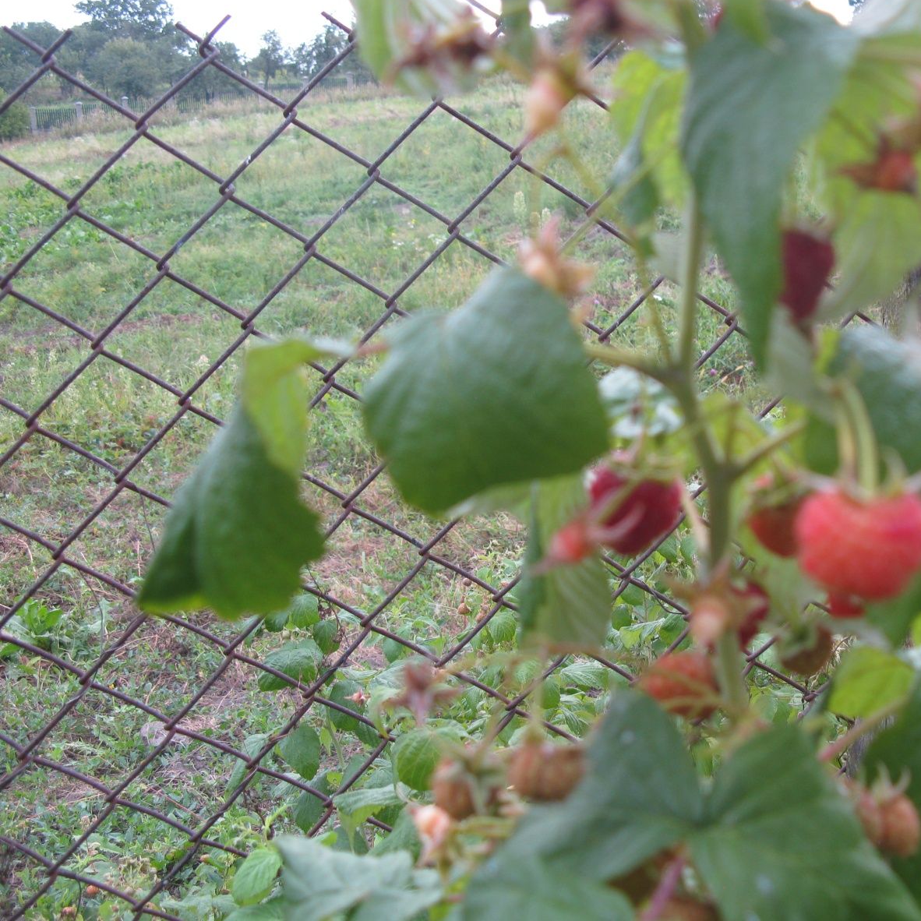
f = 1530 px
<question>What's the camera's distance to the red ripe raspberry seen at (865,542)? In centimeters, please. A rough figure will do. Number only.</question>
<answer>21</answer>
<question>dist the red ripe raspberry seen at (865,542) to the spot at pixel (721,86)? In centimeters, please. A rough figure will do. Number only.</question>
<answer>7</answer>
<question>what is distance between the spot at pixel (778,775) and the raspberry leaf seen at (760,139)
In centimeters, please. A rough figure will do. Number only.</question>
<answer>10</answer>
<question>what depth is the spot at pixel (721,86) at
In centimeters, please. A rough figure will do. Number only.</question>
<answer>22</answer>
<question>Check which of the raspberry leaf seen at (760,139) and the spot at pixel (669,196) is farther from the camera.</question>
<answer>spot at pixel (669,196)</answer>
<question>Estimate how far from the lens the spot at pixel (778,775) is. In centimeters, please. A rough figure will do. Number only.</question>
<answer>24</answer>
